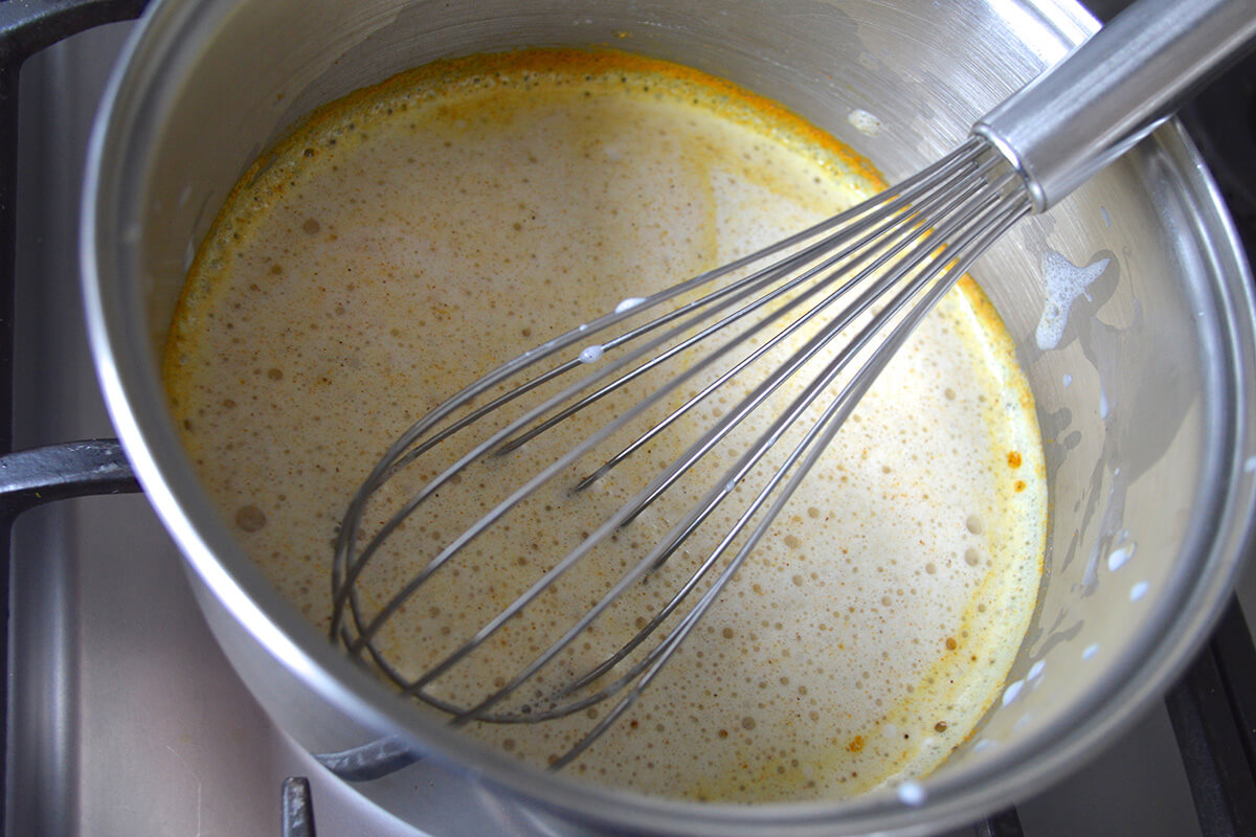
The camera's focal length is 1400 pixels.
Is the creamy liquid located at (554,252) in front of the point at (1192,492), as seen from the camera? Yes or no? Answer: no
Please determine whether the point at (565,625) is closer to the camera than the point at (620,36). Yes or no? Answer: yes
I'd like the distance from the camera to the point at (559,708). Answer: 0.235 metres
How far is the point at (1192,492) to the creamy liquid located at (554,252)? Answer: 0.125 metres
